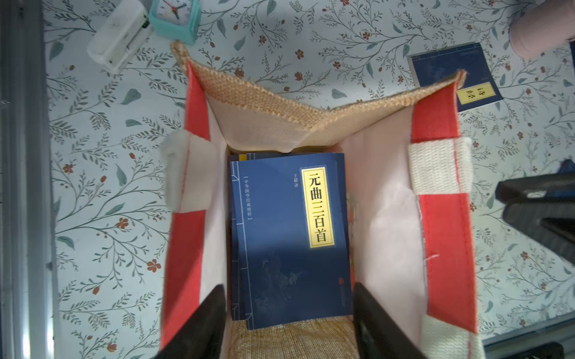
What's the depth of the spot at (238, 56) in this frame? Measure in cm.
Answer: 35.0 cm
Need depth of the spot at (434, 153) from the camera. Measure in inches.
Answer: 5.6 in
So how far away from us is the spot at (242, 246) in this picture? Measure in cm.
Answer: 22.7 cm
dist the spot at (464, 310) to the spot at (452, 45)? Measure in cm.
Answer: 52.6 cm
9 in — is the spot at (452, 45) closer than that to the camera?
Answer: Nope
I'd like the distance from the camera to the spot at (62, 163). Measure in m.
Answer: 0.295 m
